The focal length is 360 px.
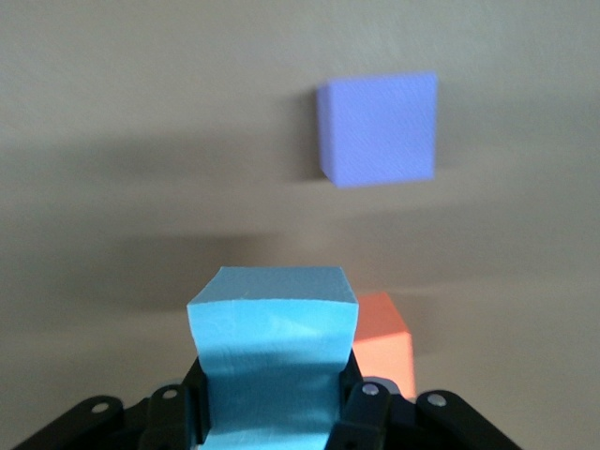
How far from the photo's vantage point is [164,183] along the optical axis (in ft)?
0.868

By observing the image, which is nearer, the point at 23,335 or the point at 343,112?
the point at 343,112

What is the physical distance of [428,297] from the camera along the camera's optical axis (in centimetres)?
31.7

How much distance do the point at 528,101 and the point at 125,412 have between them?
311 mm

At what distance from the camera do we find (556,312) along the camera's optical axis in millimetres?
334

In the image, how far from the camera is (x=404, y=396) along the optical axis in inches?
10.74

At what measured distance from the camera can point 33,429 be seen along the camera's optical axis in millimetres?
326

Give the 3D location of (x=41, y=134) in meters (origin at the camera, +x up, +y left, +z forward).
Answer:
(0.063, 0.179, 0.246)

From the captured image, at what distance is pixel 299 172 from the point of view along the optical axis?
0.883ft

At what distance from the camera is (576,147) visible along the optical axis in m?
0.282

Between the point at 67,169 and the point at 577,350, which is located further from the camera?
the point at 577,350

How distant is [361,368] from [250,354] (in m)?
0.160

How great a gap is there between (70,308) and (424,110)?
0.989ft

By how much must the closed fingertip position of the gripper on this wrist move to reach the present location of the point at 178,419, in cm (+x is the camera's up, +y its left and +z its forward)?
(0.7, 2.3, -6.5)

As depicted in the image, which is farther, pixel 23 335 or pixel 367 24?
pixel 23 335

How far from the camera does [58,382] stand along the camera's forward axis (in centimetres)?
31.4

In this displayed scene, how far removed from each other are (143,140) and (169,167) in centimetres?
2.5

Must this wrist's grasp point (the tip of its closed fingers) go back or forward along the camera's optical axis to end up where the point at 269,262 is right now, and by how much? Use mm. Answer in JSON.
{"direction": "forward", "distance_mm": 129}

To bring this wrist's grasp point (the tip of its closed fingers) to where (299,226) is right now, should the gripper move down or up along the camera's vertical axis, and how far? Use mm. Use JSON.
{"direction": "up", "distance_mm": 60}

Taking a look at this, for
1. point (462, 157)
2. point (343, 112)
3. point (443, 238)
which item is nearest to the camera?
point (343, 112)

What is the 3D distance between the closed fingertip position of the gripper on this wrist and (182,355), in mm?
186

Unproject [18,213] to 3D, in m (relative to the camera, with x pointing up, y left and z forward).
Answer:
(0.010, 0.208, 0.263)

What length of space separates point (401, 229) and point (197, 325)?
0.208m

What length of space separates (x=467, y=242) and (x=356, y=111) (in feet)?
0.555

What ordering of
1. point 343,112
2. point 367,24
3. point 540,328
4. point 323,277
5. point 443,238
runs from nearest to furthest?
point 323,277, point 343,112, point 367,24, point 443,238, point 540,328

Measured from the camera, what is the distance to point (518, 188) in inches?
11.41

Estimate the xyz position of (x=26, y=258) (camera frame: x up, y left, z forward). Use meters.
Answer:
(-0.024, 0.211, 0.274)
